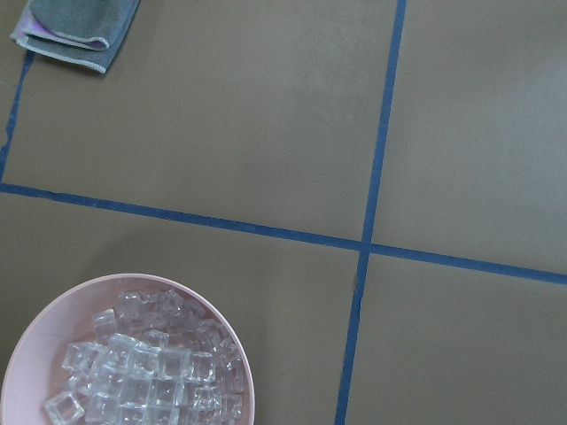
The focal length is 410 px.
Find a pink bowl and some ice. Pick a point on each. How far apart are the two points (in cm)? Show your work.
Pink bowl: at (34, 378), depth ≈ 35.0 cm
Ice: at (104, 325), depth ≈ 37.8 cm
Gap in the image plane ≈ 6.2 cm
Depth gap = 37.8 - 35.0 = 2.8 cm
Distance = √(gap in the image plane² + depth gap²) = √(6.2² + 2.8²) = 6.8 cm
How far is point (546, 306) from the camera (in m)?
0.412
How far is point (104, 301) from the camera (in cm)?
37.3
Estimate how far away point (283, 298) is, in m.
0.421
